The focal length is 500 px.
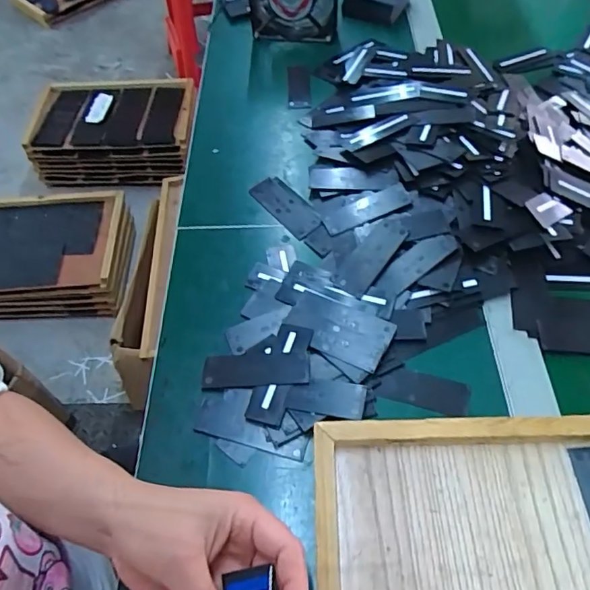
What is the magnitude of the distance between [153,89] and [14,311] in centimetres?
81.6

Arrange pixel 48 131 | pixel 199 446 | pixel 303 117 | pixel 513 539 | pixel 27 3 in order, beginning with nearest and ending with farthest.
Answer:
1. pixel 513 539
2. pixel 199 446
3. pixel 303 117
4. pixel 48 131
5. pixel 27 3

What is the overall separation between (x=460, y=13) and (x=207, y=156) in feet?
3.023

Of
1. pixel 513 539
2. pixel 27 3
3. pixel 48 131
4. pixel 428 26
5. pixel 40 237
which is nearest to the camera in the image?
pixel 513 539

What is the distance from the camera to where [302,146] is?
1.988 ft

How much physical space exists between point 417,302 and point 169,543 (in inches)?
11.38

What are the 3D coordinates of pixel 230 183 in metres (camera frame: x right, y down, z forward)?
(-0.075, -0.129, 0.583)

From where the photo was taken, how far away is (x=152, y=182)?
1562mm

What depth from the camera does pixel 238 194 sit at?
1.879 feet

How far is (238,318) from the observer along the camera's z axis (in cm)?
47.1

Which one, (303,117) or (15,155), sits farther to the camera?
(15,155)

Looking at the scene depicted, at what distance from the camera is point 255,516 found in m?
0.302

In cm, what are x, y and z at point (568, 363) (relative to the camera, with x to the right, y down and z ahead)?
(23.9, 6.0, 44.0)

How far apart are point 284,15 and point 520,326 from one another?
1.811 feet

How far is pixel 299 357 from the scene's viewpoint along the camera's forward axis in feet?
1.430

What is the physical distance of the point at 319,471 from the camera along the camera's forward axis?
1.213 ft

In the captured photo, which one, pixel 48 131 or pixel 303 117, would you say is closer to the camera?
pixel 303 117

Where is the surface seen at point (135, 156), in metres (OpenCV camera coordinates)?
(-0.475, -0.411, 1.493)

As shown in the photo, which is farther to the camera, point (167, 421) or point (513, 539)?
point (167, 421)

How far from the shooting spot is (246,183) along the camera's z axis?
580 millimetres

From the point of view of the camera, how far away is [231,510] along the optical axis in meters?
0.306

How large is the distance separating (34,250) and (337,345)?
114.6 cm

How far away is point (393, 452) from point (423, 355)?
0.092 m
